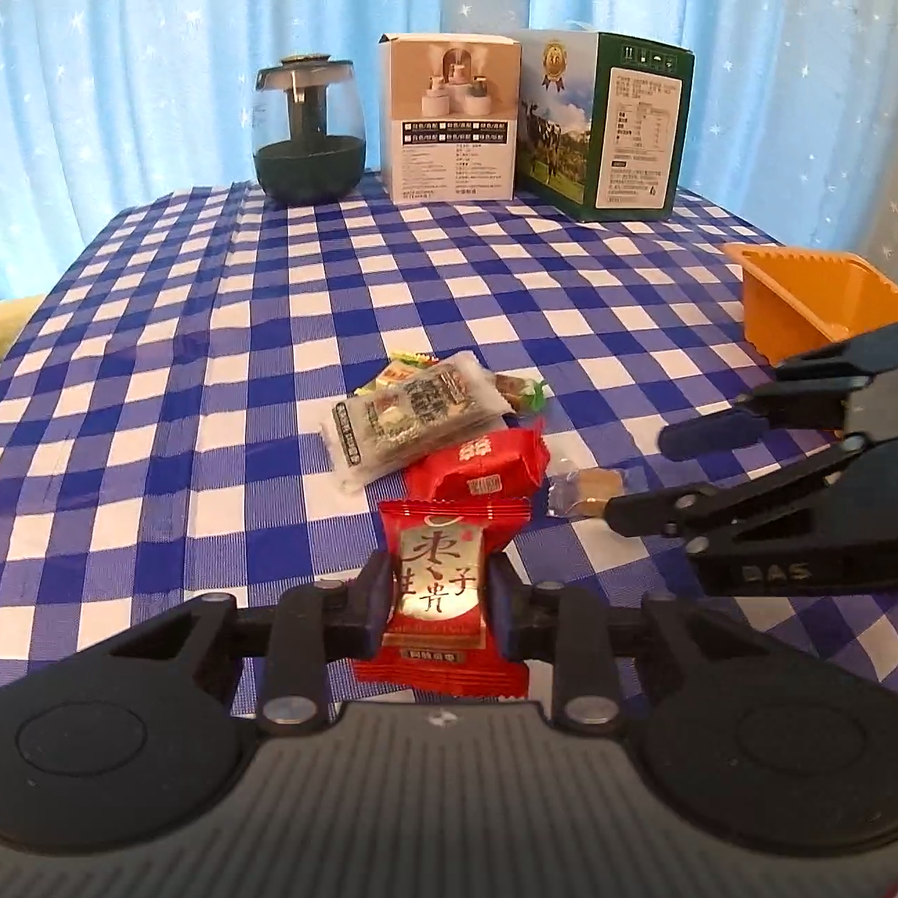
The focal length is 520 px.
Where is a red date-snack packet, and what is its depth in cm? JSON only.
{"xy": [445, 553], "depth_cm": 14.7}
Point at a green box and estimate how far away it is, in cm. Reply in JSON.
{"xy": [608, 125], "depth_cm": 41.7}
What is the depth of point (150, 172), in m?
0.742
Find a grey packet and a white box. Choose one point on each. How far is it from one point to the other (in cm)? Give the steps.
Grey packet: at (414, 415), depth ≈ 23.8 cm
White box: at (449, 118), depth ≈ 45.8 cm
Gap across the image ≈ 31.7 cm
Depth gap = 45.8 − 23.8 = 22.0 cm
Distance = √(gap across the image² + depth gap²) = √(31.7² + 22.0²) = 38.6 cm
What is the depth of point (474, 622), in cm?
13.0
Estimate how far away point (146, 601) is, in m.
0.186
